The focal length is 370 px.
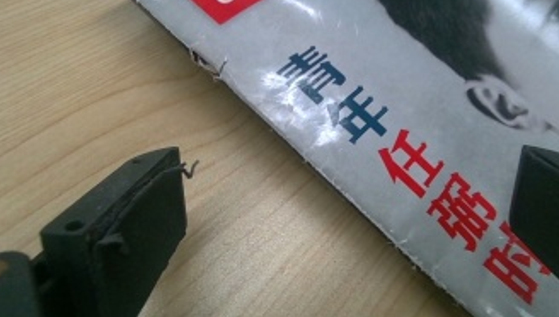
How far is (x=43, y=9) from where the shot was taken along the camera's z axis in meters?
0.153

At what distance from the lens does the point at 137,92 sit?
0.135 metres

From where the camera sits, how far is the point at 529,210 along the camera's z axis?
7.9cm

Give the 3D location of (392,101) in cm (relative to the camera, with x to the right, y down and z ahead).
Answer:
(3.9, -1.9, 12.3)

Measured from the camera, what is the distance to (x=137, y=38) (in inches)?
5.83

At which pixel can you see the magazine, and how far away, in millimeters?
(423, 65), 137 millimeters

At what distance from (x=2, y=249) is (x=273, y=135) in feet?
0.273

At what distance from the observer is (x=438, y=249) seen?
108mm

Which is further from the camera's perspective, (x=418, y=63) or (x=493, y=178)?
(x=418, y=63)

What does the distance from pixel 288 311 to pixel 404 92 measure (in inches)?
3.16

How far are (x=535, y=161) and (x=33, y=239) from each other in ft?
0.426

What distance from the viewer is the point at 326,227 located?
11.4 cm

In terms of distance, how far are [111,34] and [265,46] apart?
6.8 cm

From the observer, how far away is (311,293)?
104 mm

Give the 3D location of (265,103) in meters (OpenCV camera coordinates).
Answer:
(-0.004, -0.017, 0.113)

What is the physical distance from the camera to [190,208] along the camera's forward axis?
11.5cm

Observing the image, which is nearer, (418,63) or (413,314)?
(413,314)
